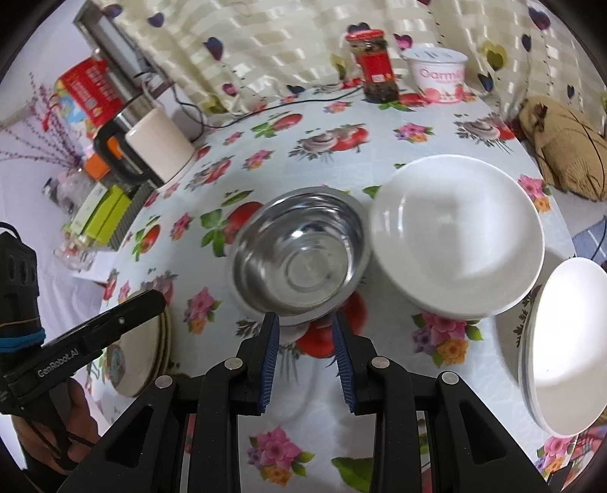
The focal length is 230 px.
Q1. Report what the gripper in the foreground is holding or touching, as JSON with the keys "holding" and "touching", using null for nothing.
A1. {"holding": null, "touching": null}

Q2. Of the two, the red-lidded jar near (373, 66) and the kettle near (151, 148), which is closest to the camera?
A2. The red-lidded jar, I think.

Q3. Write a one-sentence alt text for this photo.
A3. A black gripper reaches over a table with a floral cloth, holding a metal bowl, white bowls, a jar and a kettle.

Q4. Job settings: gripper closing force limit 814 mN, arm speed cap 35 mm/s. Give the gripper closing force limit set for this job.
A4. 814 mN

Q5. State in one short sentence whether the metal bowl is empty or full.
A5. The metal bowl is empty.

